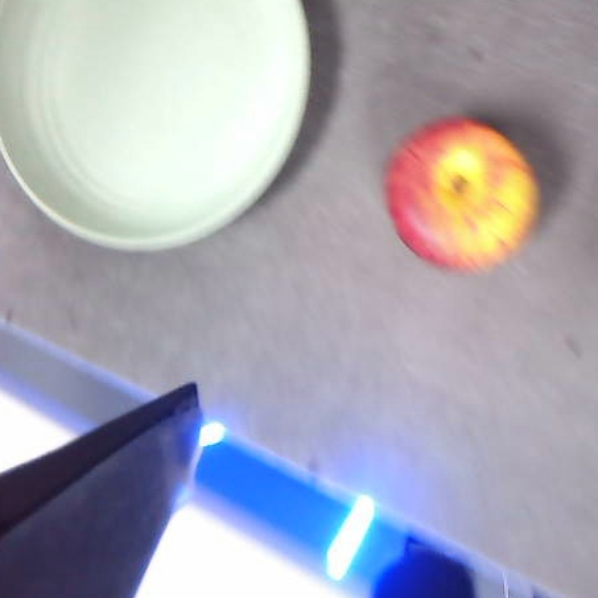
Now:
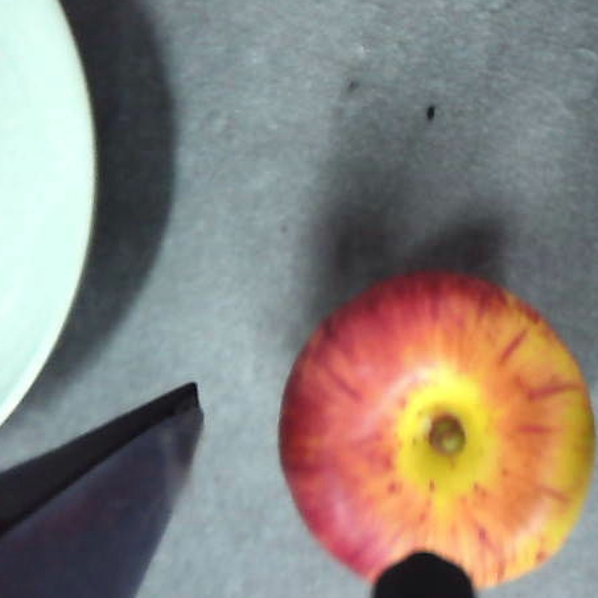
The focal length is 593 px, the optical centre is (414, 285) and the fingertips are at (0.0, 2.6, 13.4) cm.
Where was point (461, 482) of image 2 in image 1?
[465, 204]
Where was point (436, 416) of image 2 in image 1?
[456, 177]
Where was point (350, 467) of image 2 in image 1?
[416, 192]
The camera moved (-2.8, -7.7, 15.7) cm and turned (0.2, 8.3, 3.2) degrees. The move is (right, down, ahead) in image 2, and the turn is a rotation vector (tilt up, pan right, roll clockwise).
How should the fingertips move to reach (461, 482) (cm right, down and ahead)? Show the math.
In image 1: (465, 204)
Lens distortion: small
Without the rotation = (465, 204) rotated by (-0.2, -8.3, -3.2) degrees = (374, 206)
Disparity in y = 206 − 482 = -276 px
Pixels from centre = 206 − 285 = -79 px
Depth = (focal length × move down − pixels from centre × move ahead) / disparity = (593 × (-7.7) − (-79) × 15.7) / (-276) = (-4566.1 − (-1240.3)) / (-276) = -3325.8 / (-276) = 12.1 cm
Right of the camera = (x − centre x) × depth / focal length = (461 − 414) × 12.1 / 593 = 1.0 cm
Down from the camera = (y − centre y) × depth / focal length = (482 − 285) × 12.1 / 593 = 4.0 cm
From the fingertips = (right, down, depth) − fingertips = (1.0, 4.0, 12.1) − (0.0, 2.6, 13.4) = (1.0, 1.4, -1.3) cm
Would closing now pinch that exact spot? yes
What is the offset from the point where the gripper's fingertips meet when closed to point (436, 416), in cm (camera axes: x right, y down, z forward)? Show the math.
In image 1: (456, 177)
Lens distortion: small
Without the rotation = (456, 177) rotated by (-0.2, -8.3, -3.2) degrees = (364, 179)
Disparity in y = 179 − 416 = -237 px
Pixels from centre = 179 − 285 = -106 px
Depth = (focal length × move down − pixels from centre × move ahead) / disparity = (593 × (-7.7) − (-106) × 15.7) / (-237) = (-4566.1 − (-1664.2)) / (-237) = -2901.9 / (-237) = 12.2 cm
Right of the camera = (x − centre x) × depth / focal length = (436 − 414) × 12.2 / 593 = 0.5 cm
Down from the camera = (y − centre y) × depth / focal length = (416 − 285) × 12.2 / 593 = 2.7 cm
From the fingertips = (right, down, depth) − fingertips = (0.5, 2.7, 12.2) − (0.0, 2.6, 13.4) = (0.5, 0.1, -1.2) cm
Would closing now pinch that exact spot? yes
